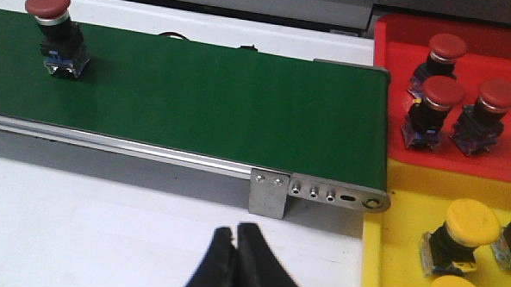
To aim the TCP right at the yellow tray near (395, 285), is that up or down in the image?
Down
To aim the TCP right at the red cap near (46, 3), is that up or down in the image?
Up
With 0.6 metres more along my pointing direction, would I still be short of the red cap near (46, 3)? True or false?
False
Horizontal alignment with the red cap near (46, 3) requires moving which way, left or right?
Left
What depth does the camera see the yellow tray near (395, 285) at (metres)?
0.356 metres
